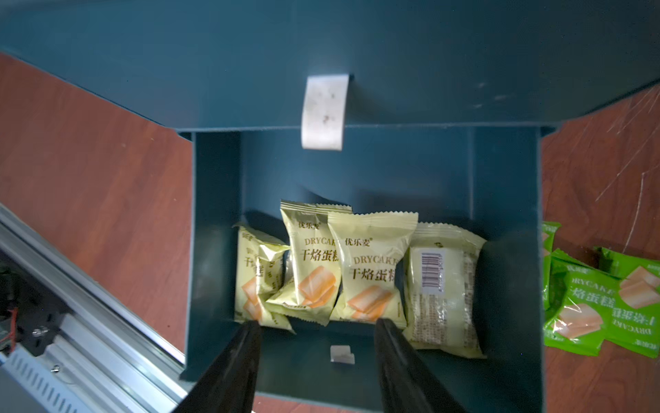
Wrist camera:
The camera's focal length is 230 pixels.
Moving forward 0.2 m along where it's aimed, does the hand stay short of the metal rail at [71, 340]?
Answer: No.
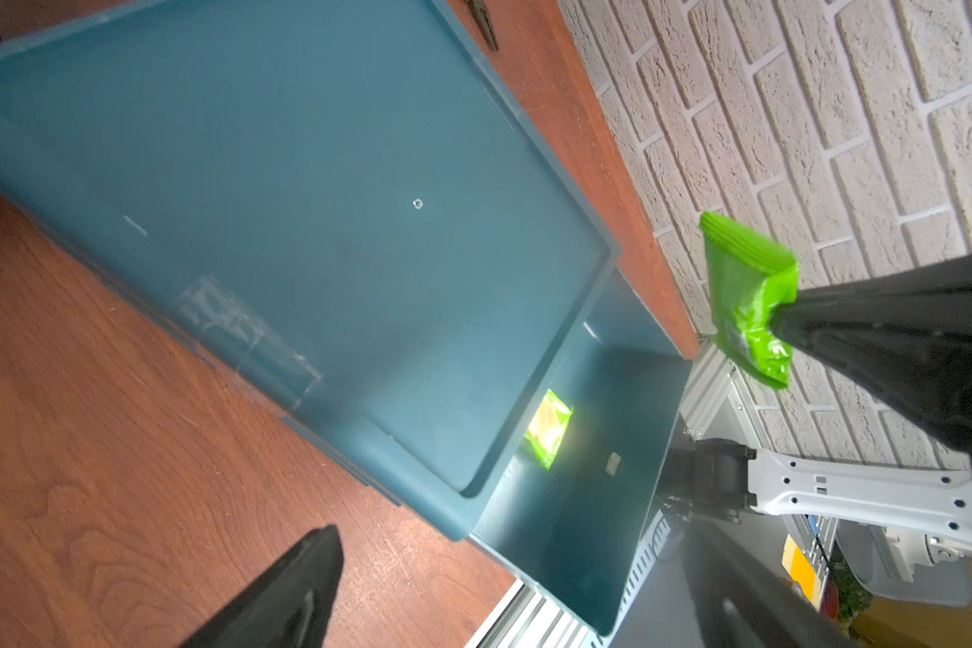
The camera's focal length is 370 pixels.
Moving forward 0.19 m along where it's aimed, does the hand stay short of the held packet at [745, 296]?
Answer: No.
